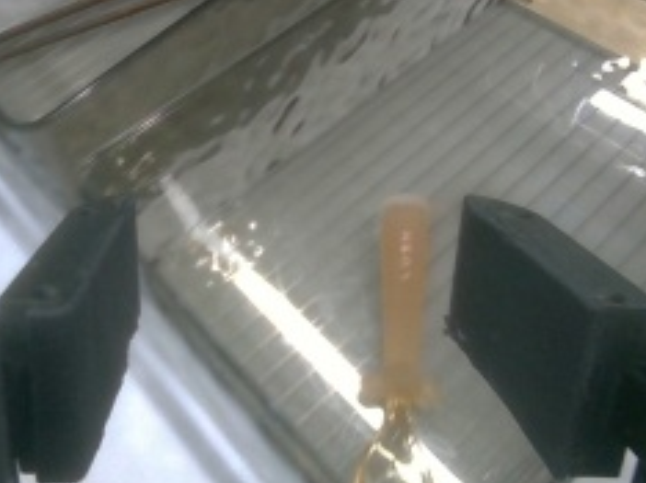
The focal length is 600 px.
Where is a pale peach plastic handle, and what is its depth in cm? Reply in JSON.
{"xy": [407, 211], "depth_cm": 24.1}
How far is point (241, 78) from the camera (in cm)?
21.8
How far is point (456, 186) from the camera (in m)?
0.26
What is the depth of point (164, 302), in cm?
24.5
